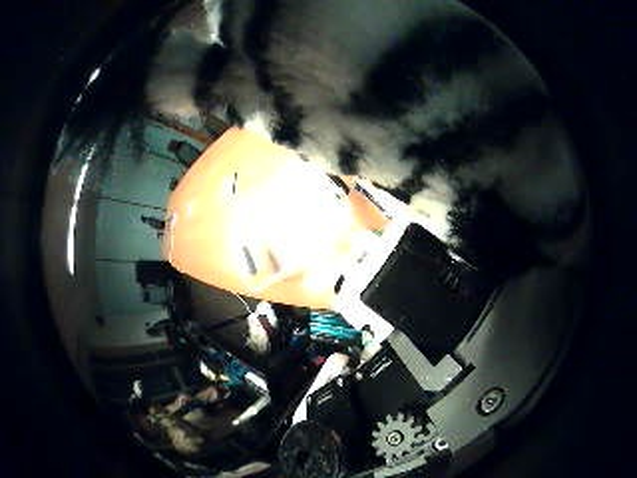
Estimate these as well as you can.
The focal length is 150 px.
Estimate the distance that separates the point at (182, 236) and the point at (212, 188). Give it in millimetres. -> It's about 810 millimetres.
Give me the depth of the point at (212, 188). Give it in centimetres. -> Close to 105.6 centimetres.
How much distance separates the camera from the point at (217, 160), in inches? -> 42.8 inches from the camera.
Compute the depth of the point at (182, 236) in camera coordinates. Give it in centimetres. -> It's roughly 133.0 centimetres from the lens.
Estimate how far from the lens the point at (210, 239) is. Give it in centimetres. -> I'd estimate 97.0 centimetres.
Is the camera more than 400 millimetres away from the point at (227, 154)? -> Yes.
